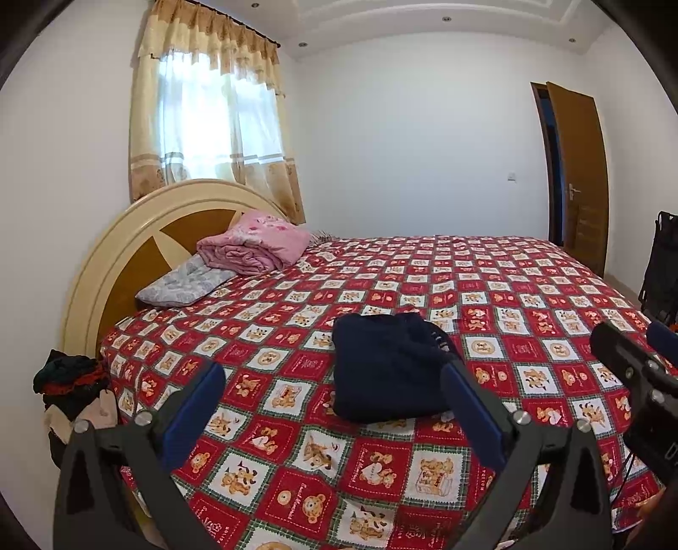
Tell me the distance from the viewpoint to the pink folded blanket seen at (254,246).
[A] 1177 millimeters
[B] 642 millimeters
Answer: [A]
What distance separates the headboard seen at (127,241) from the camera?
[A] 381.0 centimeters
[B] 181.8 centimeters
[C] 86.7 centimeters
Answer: [C]
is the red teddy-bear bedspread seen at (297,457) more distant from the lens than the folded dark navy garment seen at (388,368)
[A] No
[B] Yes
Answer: [A]
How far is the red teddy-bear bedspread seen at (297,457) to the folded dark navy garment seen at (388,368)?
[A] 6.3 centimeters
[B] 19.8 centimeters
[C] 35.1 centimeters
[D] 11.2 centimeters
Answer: [B]
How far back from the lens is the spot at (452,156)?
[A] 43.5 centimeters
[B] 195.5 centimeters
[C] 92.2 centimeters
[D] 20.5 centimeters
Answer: [B]
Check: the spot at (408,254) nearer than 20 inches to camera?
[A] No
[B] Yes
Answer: [A]
